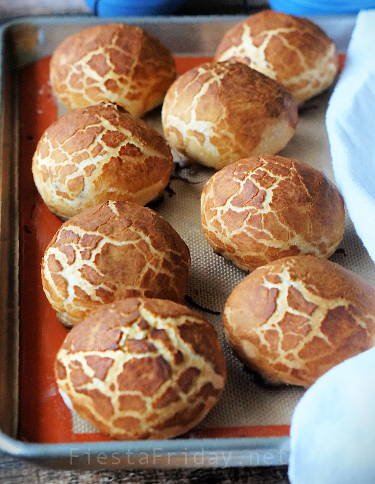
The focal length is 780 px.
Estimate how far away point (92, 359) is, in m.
0.475
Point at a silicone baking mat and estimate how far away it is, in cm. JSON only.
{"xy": [203, 284], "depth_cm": 59.0}
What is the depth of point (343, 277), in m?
0.510
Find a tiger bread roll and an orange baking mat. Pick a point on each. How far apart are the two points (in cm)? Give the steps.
Tiger bread roll: pixel (142, 369), depth ~ 46.7 cm
Orange baking mat: pixel (33, 298), depth ~ 58.6 cm
Offset across the image ~ 9.5 cm
Depth offset = 58.6 - 46.7 = 11.9 cm
Straight-line distance = sqrt(offset across the image**2 + depth offset**2) = sqrt(9.5**2 + 11.9**2) = 15.2 cm
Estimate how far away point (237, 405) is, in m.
0.521
